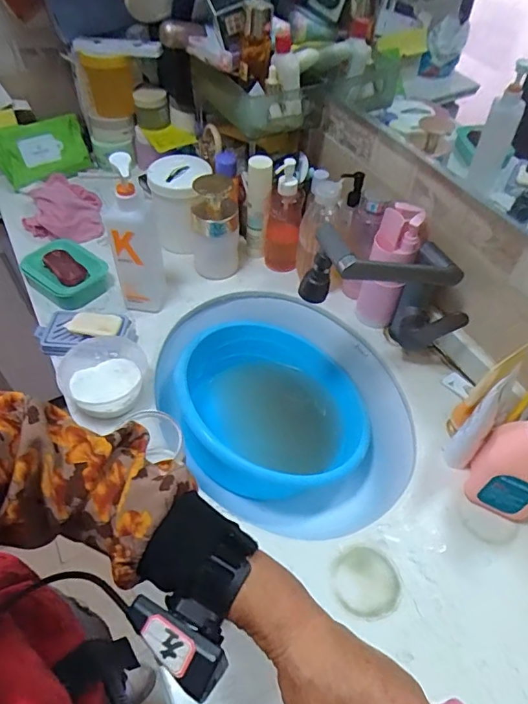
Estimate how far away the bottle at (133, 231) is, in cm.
72.4
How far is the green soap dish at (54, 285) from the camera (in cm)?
81.4
